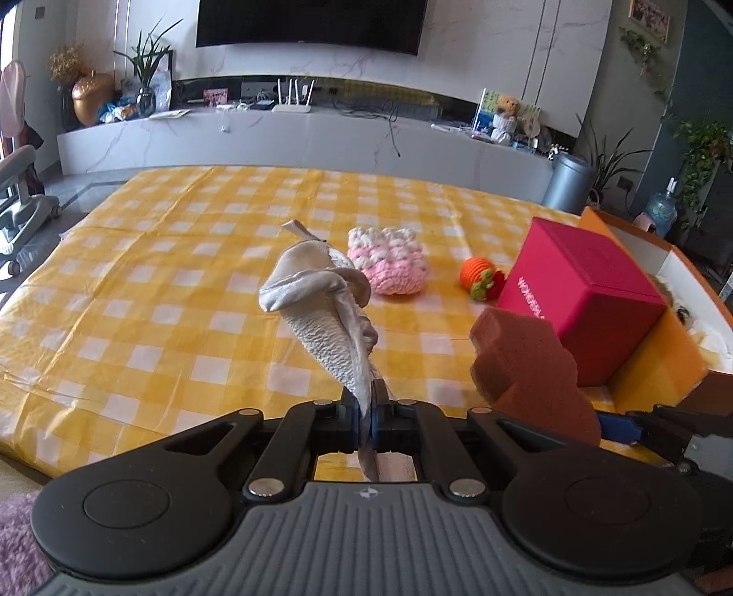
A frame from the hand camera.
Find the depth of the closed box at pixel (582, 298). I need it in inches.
about 9 in

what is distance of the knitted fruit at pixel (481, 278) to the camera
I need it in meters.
about 0.35 m

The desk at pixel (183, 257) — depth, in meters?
about 0.35 m

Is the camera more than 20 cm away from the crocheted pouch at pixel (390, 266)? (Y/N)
Y

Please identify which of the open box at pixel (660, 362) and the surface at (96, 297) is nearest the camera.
the open box at pixel (660, 362)

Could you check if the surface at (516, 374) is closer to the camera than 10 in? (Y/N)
Y

